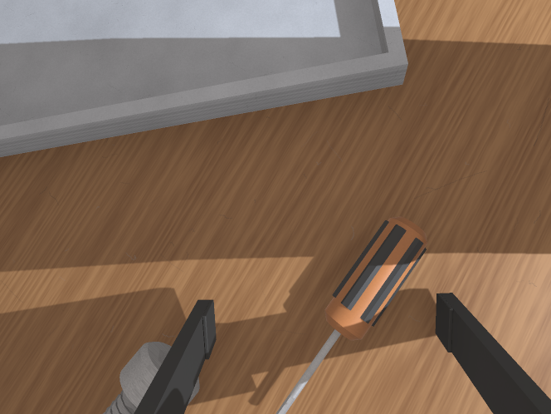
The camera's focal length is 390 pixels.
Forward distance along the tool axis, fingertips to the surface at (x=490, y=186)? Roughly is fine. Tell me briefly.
Approx. 2 centimeters.

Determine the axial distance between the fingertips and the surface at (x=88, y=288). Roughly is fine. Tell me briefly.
3 centimeters forward.

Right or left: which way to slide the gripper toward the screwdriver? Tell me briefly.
I'm going with right.

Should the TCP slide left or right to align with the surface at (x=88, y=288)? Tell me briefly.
Left!

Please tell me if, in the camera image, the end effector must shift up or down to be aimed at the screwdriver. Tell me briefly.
In the picture, up.

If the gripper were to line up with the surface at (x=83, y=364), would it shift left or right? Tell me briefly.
The surface at (x=83, y=364)? left.

